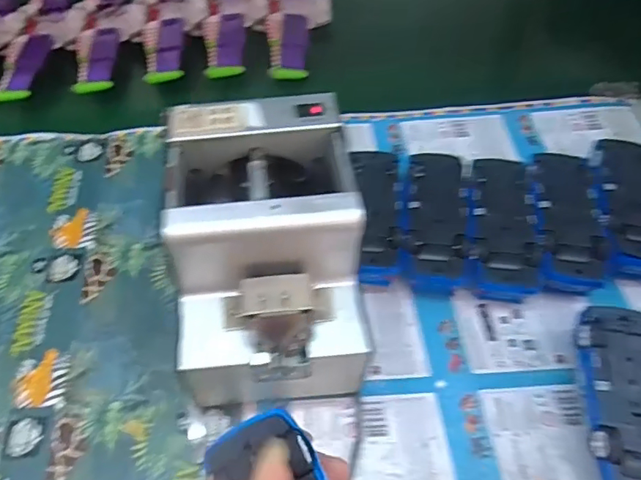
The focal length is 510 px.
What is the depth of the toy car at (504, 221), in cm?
44.2
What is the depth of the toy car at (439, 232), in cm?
45.1
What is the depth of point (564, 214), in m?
0.420
